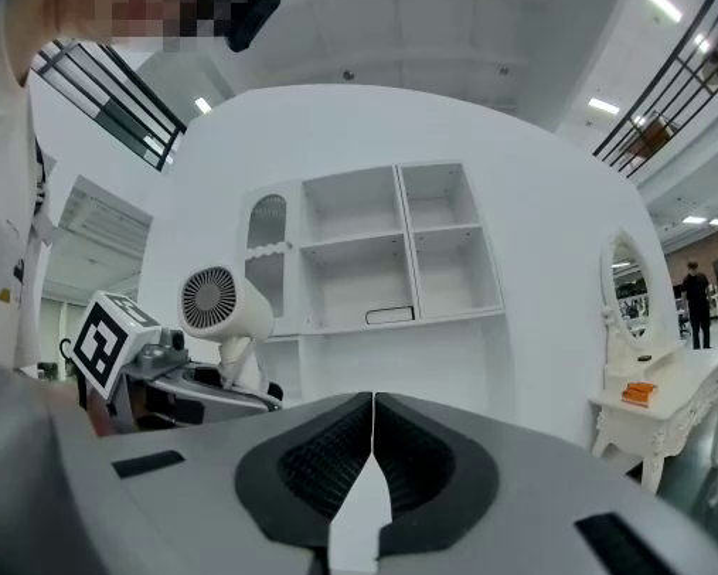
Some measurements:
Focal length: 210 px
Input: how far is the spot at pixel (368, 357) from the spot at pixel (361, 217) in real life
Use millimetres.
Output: 683 mm
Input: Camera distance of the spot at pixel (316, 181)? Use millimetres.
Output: 895 mm
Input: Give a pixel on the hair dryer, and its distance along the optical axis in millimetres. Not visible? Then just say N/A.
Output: (218, 309), 182 mm
